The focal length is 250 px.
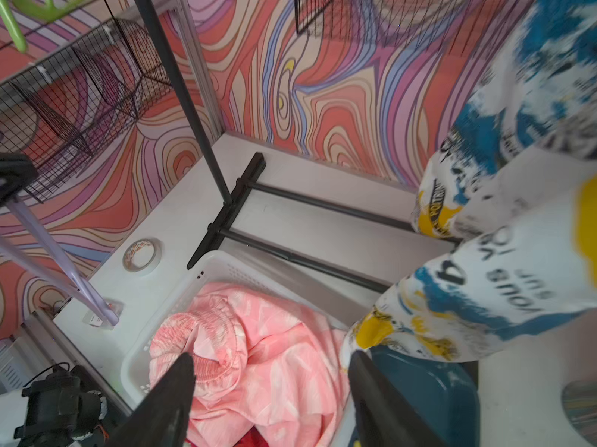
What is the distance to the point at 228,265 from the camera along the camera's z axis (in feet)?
1.613

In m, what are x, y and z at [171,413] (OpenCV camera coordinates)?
(-0.036, 0.050, 0.067)

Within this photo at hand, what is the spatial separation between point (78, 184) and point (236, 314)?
1.675ft

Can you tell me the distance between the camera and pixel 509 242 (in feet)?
0.411

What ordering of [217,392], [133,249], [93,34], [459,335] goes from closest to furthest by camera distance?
[459,335], [217,392], [93,34], [133,249]

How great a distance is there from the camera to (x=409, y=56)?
51.6cm

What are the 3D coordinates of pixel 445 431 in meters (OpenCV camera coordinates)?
(0.224, 0.301, 0.418)

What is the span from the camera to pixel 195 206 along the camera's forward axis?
0.697 metres

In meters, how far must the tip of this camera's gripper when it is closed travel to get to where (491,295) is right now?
0.121

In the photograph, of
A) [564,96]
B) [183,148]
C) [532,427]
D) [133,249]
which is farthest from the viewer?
[183,148]

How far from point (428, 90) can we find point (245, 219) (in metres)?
0.488

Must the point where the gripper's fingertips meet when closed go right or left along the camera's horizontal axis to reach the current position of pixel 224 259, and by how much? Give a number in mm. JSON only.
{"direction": "left", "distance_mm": 140}

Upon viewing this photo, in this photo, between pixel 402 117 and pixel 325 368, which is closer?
pixel 325 368

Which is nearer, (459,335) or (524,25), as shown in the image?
(459,335)

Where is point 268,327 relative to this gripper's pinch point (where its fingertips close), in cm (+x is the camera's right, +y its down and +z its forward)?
(-3.8, 9.9, 28.9)

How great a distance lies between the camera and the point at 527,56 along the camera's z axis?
25.6cm

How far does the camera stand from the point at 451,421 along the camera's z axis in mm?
420

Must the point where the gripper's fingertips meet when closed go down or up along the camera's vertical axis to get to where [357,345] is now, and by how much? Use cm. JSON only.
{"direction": "down", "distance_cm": 7.2}

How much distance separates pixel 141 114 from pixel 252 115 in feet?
1.059

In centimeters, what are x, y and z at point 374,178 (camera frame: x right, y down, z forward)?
(20.5, -11.6, 72.3)

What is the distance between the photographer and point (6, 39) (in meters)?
0.375

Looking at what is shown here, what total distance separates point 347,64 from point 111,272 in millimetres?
741

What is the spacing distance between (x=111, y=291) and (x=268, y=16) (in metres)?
0.716

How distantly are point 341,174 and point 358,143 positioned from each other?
8.6cm

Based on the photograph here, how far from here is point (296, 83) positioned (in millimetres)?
657

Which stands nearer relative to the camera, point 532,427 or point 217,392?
point 217,392

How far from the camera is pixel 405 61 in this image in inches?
20.68
